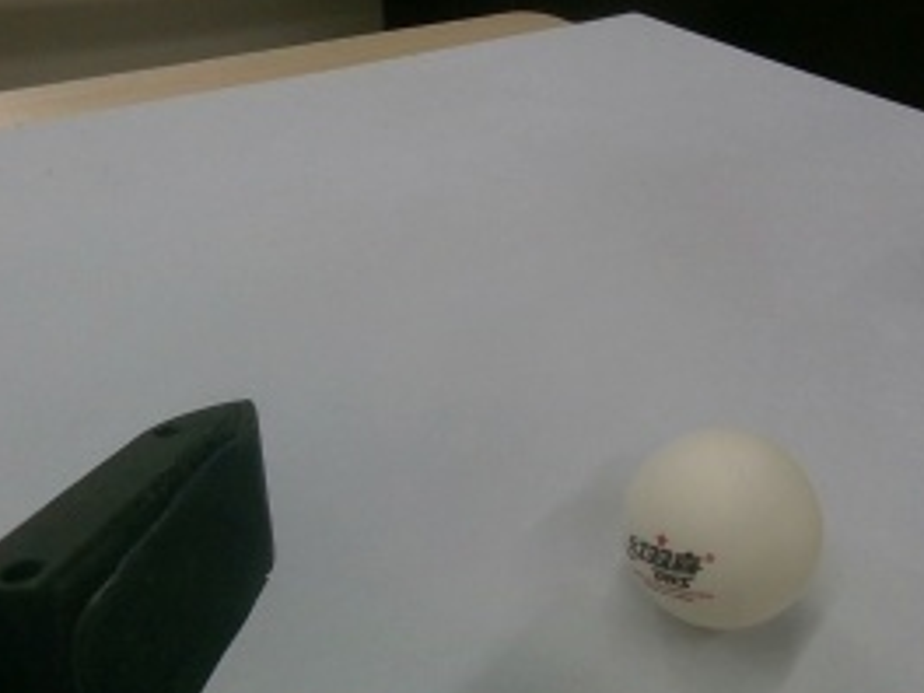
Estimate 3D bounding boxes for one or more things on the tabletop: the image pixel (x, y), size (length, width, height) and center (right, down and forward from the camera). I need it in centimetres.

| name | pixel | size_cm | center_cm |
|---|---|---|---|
| white ping pong ball | [722, 526] | [3.6, 2.9, 3.8] | [4.9, 4.2, 14.5] |

